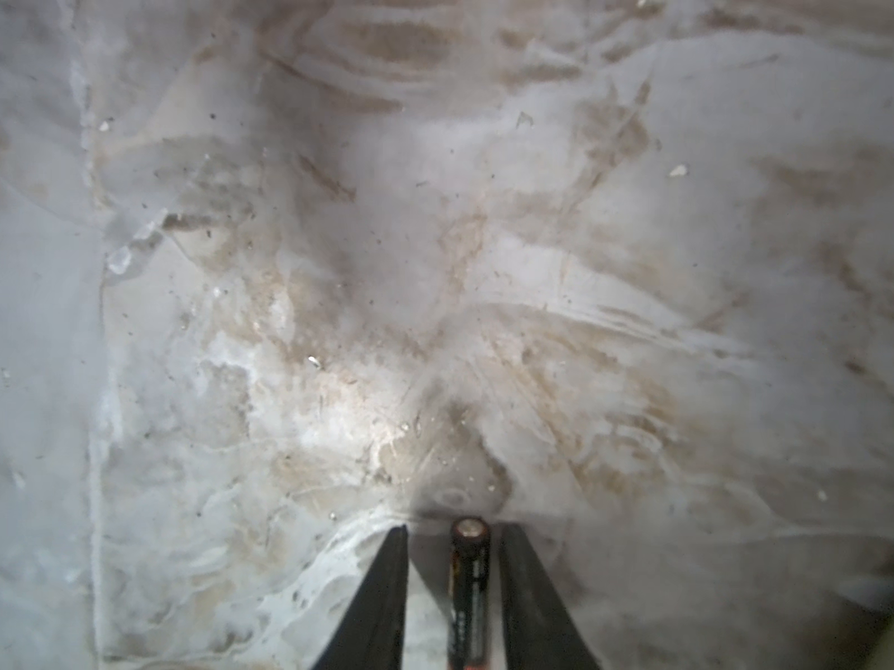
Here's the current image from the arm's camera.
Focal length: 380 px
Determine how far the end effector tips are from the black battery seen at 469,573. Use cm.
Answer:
0.8 cm
